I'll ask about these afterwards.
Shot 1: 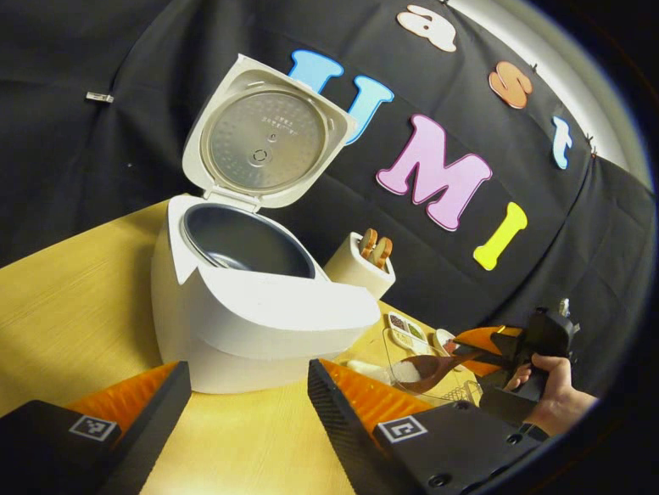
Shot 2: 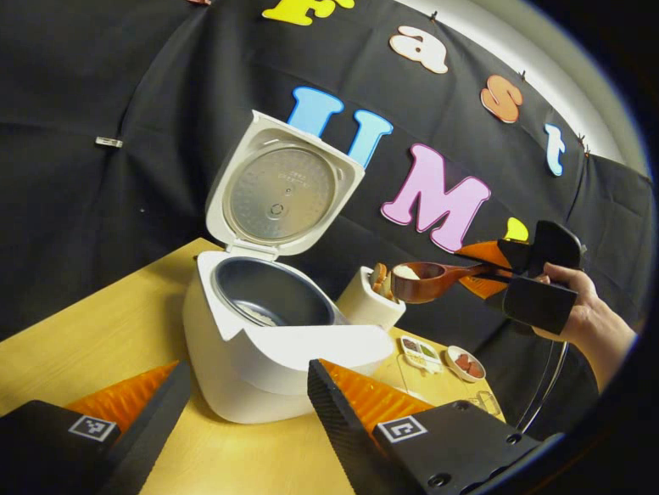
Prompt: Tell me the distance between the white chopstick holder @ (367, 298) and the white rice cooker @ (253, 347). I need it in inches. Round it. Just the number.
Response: 16

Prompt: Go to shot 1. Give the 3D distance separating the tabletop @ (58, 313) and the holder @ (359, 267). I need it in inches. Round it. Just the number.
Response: 20

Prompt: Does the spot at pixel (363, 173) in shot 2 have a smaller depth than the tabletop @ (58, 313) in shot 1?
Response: No

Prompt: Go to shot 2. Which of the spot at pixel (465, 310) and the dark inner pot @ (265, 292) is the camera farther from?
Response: spot at pixel (465, 310)

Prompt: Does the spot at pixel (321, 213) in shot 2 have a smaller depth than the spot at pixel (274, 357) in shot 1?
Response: No

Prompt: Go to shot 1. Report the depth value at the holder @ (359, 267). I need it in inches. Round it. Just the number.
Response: 21

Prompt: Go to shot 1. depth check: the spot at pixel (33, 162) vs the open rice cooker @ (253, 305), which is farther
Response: spot at pixel (33, 162)

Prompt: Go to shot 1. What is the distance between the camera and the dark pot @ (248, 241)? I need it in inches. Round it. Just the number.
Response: 17

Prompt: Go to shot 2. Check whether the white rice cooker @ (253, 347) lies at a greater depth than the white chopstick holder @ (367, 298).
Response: No

